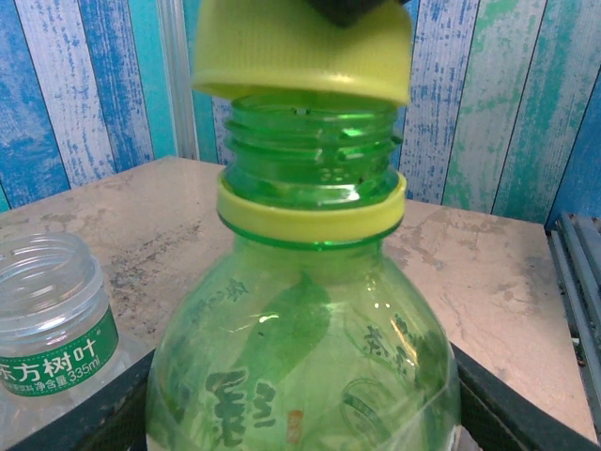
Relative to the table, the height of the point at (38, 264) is 154 millimeters.
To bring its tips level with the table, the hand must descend 154 millimeters.
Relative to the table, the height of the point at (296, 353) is 183 millimeters.
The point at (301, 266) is 192 millimeters above the table.
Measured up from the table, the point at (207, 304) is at 183 millimeters.
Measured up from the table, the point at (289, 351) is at 183 millimeters.
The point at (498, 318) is 0 millimeters above the table.
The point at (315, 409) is 178 millimeters above the table.
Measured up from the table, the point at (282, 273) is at 191 millimeters.
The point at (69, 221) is 0 millimeters above the table.
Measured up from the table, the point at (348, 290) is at 188 millimeters.
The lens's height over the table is 226 millimeters.
